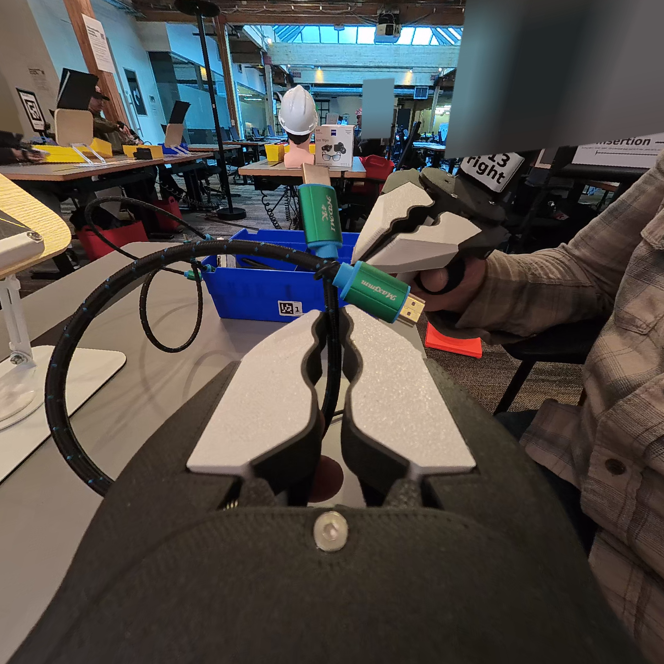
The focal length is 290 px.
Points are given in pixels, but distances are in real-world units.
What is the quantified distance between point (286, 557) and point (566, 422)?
415mm

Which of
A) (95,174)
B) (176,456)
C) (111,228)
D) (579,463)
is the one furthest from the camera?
(111,228)

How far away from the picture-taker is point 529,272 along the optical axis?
326mm

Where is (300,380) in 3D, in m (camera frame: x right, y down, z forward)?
(-0.009, 0.014, 0.085)

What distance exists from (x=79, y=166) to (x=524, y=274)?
2883mm

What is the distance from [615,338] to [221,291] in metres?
0.497

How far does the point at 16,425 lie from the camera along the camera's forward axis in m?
0.319

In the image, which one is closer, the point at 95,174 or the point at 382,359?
the point at 382,359

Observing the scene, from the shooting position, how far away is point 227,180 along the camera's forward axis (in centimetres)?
366.8

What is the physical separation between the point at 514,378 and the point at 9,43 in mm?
8039

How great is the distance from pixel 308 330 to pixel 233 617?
3.12 inches

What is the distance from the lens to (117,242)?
2.403 metres

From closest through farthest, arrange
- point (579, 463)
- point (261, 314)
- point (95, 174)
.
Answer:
point (579, 463), point (261, 314), point (95, 174)

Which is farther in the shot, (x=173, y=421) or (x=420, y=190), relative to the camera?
(x=420, y=190)

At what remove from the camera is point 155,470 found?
6.2cm

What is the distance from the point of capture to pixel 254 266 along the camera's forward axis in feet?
1.794

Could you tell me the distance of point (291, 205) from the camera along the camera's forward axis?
3543 millimetres

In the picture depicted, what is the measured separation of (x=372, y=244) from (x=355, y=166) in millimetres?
2100

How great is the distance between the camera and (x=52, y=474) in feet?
0.915

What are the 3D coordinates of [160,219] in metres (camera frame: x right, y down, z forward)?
(-1.893, -1.249, 3.155)

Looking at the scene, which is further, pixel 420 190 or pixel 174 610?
pixel 420 190

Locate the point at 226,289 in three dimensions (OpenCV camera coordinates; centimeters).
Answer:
(-17.2, -7.0, 46.6)

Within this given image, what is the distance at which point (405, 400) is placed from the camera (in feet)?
0.258
